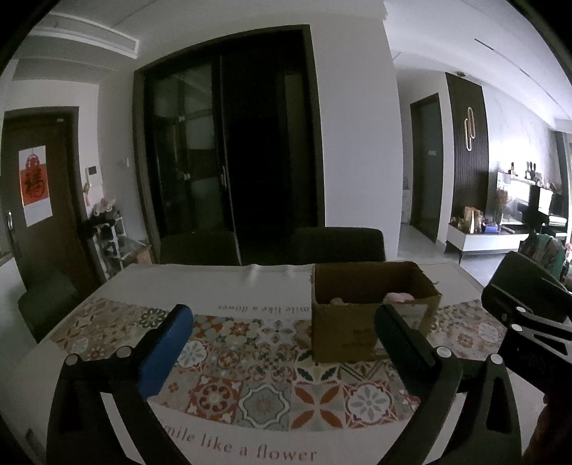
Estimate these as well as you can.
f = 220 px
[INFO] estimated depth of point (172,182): 169.8 centimeters.
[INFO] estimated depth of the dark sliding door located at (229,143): 154.7 centimeters.
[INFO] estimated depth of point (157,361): 7.2 centimeters.
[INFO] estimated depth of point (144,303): 59.6 centimeters.
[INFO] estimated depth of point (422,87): 208.1 centimeters.
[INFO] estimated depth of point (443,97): 173.1 centimeters.
